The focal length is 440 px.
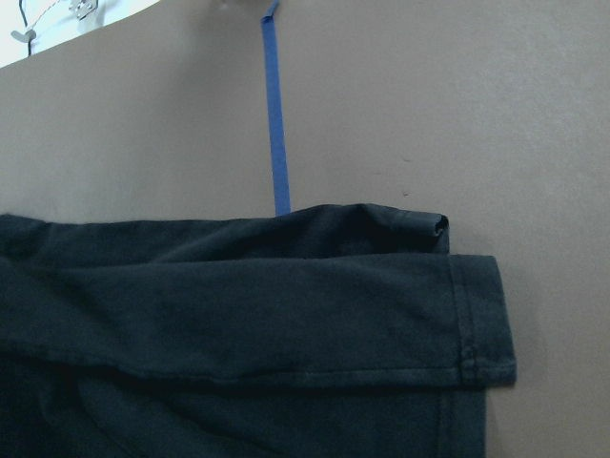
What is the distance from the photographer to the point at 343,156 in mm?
270

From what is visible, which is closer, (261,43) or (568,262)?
(568,262)

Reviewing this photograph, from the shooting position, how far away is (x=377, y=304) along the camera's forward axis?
23.0 centimetres

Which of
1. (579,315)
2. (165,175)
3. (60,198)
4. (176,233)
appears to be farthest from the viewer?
(60,198)

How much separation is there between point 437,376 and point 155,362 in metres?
0.157

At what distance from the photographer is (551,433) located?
0.633 ft

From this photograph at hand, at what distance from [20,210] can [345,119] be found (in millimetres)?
265

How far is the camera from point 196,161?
1.001 ft

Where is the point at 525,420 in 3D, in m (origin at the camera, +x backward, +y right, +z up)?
(-0.197, 0.099, -0.087)

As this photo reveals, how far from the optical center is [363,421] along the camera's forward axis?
0.214 metres

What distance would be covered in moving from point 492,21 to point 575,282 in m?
0.162

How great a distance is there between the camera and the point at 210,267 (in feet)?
0.866

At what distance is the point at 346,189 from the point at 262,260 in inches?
2.55

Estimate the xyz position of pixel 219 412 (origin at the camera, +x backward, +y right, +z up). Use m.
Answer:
(-0.237, -0.047, -0.100)

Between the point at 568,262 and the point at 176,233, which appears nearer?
the point at 568,262

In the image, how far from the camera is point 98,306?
27.7 centimetres

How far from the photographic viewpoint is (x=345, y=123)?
0.907 ft

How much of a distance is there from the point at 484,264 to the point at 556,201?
2.00 inches

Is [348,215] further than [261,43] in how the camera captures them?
No

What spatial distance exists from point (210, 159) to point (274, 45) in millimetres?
95

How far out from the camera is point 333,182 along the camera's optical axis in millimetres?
266

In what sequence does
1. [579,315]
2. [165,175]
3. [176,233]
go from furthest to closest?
[165,175]
[176,233]
[579,315]

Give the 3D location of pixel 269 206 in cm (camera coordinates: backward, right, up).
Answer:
(-27.7, -2.3, 1.3)
